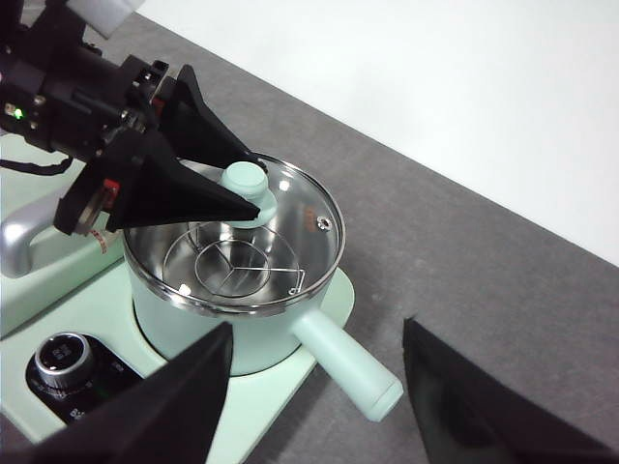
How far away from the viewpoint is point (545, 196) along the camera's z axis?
618 millimetres

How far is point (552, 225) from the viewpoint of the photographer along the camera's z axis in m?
0.632

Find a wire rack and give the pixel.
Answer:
[233,266]

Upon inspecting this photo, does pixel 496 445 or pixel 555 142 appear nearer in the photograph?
pixel 496 445

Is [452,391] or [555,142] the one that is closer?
[452,391]

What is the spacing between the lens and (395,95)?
0.663 meters

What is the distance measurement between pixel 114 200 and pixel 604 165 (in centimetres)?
57.5

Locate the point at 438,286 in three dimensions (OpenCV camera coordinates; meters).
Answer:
(0.143, 0.066, 0.515)

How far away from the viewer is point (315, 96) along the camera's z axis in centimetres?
74.0

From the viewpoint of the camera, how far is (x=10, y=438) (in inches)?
12.53

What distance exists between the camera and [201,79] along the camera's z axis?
731mm

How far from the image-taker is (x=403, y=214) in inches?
23.41

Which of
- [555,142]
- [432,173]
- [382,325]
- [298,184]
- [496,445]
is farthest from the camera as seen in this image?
[432,173]

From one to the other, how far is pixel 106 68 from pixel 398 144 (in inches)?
20.62

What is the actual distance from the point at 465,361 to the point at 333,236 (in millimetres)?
240

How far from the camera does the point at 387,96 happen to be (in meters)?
0.669

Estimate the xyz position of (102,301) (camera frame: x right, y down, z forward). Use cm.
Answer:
(-17.2, 5.6, 35.0)

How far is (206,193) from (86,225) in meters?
0.065
